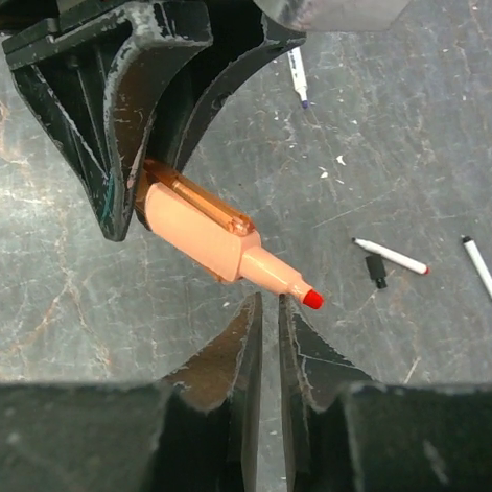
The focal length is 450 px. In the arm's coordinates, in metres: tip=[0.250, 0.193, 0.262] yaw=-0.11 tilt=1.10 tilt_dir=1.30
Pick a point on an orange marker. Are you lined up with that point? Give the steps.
Orange marker: at (230, 253)
Spot straight below the gripper: (268, 303)
Gap right in the image ~ -0.012 m
Gap up in the image ~ 0.017 m
Image right, in the arm's axes = (cos(yaw), sin(yaw)) = (cos(-0.11), sin(-0.11)) = (0.994, -0.110)
Image up, in the arm's axes = (-sin(yaw), cos(yaw)) = (0.110, 0.994)
Move = gap right * image right + gap up * image up = -0.012 * (0.994, -0.110) + 0.017 * (0.110, 0.994) = (-0.010, 0.018) m
Goal = tip + move = (0.250, 0.193) + (-0.010, 0.018) = (0.240, 0.211) m
Distance to move = sqrt((-0.010)**2 + 0.018**2) = 0.021 m
Lined up (within 0.02 m)? 0.021 >= 0.02, so no
